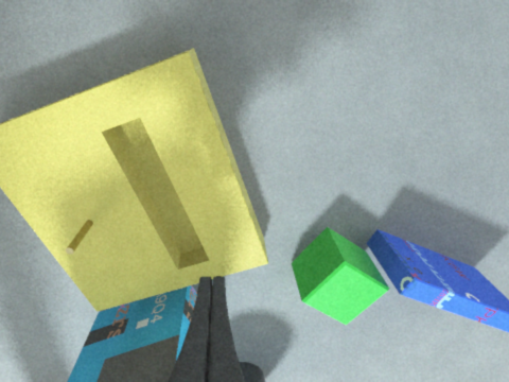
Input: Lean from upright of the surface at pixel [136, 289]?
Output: 90°
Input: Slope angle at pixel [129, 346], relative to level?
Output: 90°
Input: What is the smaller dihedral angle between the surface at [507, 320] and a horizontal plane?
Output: 1°
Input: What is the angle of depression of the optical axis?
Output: 62°
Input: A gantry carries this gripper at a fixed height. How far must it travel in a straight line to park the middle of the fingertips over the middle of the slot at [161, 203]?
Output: 0.03m
